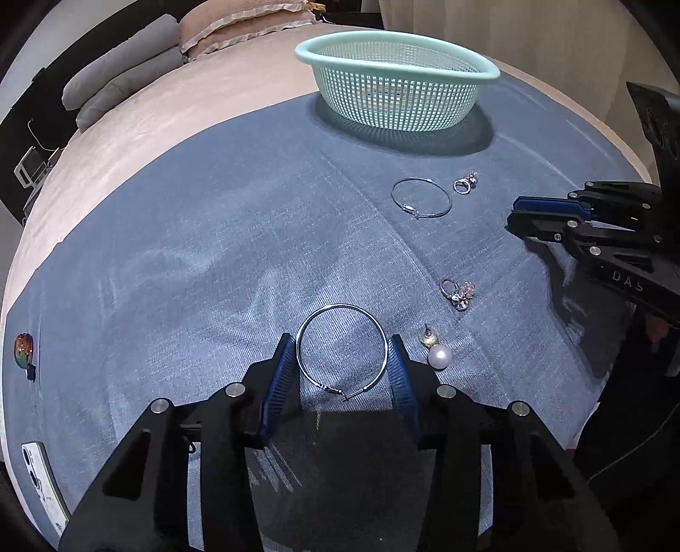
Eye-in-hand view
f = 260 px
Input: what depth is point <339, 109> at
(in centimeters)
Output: 21.1 centimeters
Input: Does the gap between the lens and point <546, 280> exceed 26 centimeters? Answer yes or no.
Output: No
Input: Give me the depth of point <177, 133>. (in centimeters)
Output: 25.6 centimeters
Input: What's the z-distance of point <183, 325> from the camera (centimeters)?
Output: 13.4 centimeters
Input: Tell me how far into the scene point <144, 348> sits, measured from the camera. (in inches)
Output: 5.0 inches
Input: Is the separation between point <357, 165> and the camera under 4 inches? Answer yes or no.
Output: No
